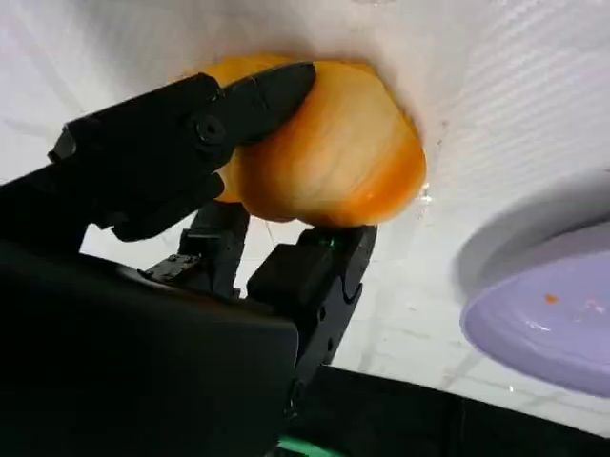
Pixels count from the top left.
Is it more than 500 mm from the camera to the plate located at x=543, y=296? no
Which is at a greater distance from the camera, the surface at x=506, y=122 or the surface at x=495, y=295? the surface at x=495, y=295
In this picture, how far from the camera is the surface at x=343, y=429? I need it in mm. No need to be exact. 697 mm
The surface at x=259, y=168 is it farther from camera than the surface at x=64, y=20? no
